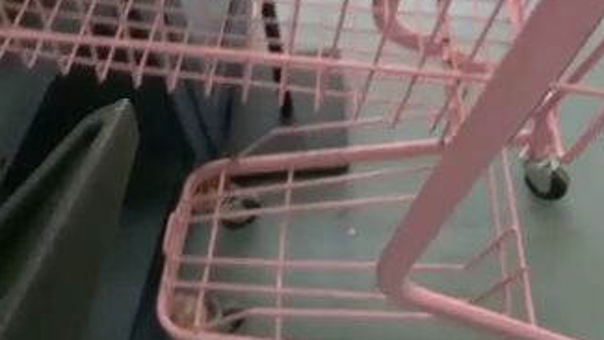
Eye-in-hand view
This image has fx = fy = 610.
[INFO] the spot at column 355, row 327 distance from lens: 0.88 m.
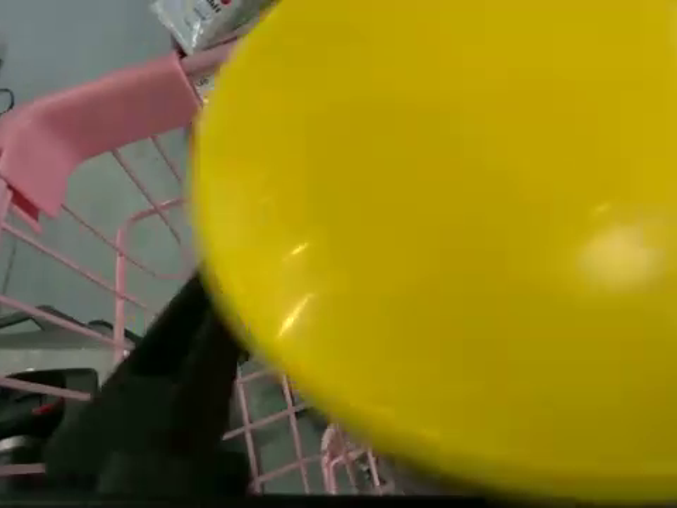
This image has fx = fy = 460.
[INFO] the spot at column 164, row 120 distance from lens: 0.21 m.
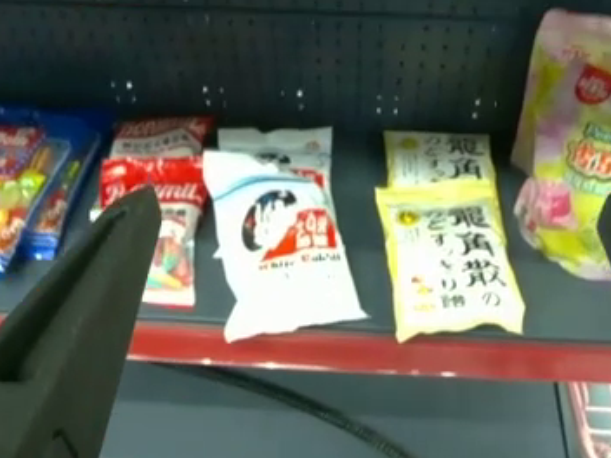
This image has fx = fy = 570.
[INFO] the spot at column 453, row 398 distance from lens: 0.85 m.
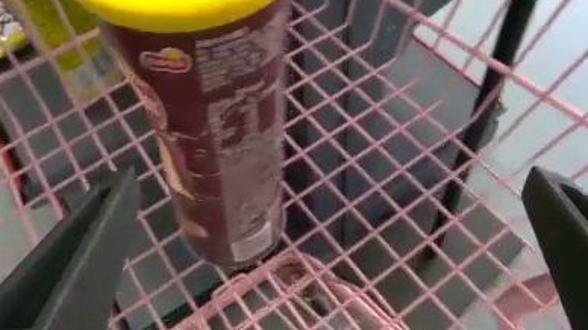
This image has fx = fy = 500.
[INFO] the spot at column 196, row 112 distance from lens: 0.17 m.
